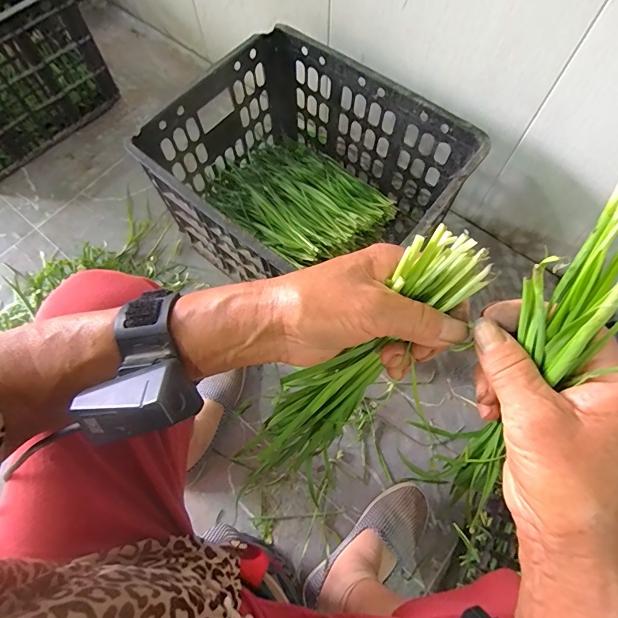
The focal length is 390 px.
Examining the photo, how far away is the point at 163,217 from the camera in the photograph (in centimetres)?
83.2

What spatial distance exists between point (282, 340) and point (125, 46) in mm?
1150

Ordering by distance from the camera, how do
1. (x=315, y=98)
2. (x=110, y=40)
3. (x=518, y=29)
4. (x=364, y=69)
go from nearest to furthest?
(x=518, y=29), (x=364, y=69), (x=315, y=98), (x=110, y=40)

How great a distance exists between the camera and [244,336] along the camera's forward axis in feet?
0.742

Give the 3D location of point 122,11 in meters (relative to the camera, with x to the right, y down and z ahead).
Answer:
(-0.488, -0.777, 1.020)

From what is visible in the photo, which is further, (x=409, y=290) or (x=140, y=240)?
(x=140, y=240)

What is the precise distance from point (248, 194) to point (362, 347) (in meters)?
0.588

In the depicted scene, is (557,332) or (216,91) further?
(216,91)

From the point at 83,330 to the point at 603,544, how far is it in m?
0.285

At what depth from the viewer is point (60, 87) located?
0.845m

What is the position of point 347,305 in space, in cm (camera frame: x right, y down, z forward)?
(2.0, -0.2, 20.0)

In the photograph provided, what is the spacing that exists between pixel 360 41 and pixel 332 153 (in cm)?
20.4

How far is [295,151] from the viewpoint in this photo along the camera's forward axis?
859mm

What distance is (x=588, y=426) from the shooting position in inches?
6.65

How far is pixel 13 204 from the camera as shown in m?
0.862

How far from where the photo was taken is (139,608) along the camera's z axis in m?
0.239

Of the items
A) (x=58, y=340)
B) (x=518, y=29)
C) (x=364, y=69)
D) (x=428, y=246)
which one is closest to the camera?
(x=428, y=246)

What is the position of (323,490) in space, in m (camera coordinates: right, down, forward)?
(0.024, 0.294, 0.632)

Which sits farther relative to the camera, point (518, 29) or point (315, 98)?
point (315, 98)

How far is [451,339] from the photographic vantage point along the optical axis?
0.215 metres

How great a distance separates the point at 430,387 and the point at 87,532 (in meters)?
0.547

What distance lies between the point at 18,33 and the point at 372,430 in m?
0.965

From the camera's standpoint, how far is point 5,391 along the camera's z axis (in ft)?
0.776
